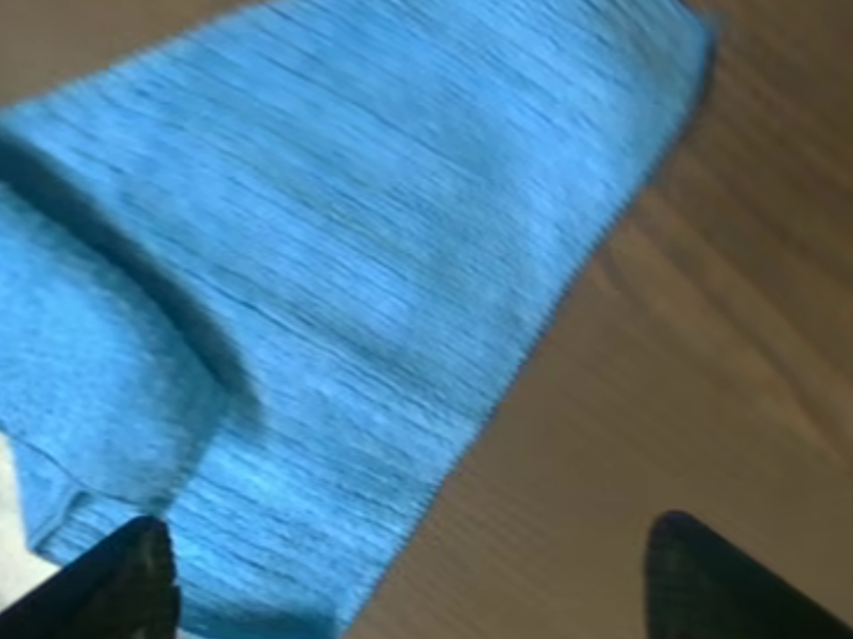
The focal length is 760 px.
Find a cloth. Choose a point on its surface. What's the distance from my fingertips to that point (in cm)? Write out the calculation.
Where the fingertips would meet: pixel (398, 573), depth ≈ 9.5 cm
Cloth: pixel (254, 240), depth ≈ 27.3 cm
Forward = object depth - fingertip depth = 27.3 - 9.5 = 17.8 cm
Right of the fingertips ≈ -5.2 cm
Down from the fingertips ≈ -5.5 cm
Distance = sqrt(forward^2 + right^2 + down^2) = sqrt(17.8^2 + (-5.2)^2 + (-5.5)^2) = 19.3 cm
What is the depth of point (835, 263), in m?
0.263
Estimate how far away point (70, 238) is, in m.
0.264
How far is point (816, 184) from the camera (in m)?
0.260
